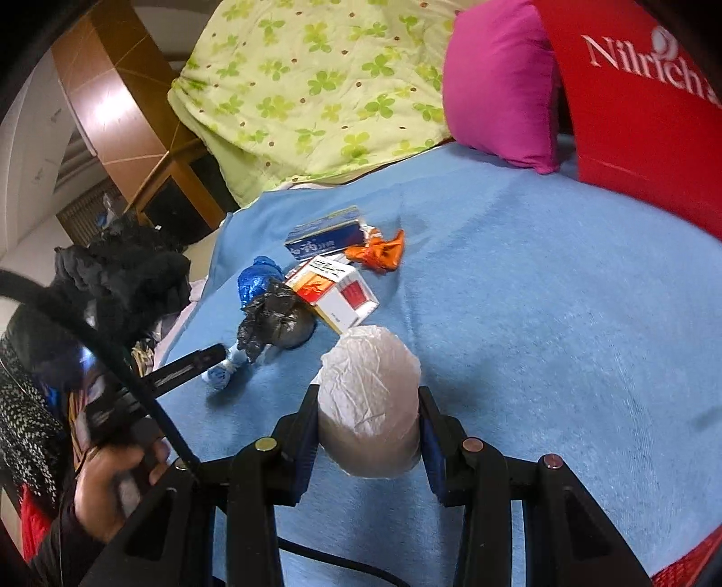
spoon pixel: Not in the image
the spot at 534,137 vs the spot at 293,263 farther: The spot at 293,263
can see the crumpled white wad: Yes
